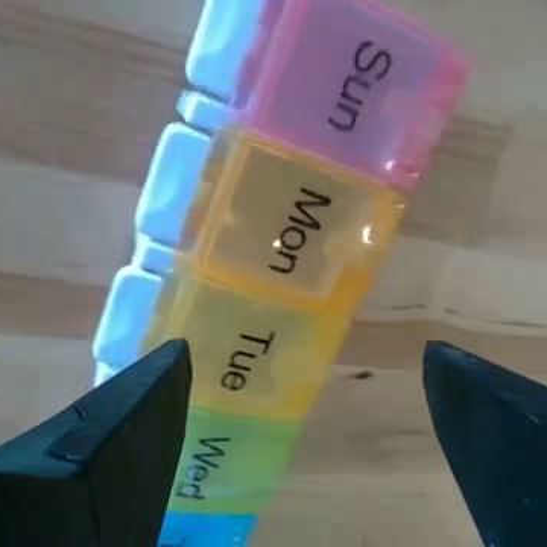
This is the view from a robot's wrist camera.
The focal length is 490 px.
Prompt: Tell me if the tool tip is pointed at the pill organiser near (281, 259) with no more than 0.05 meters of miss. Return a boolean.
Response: true

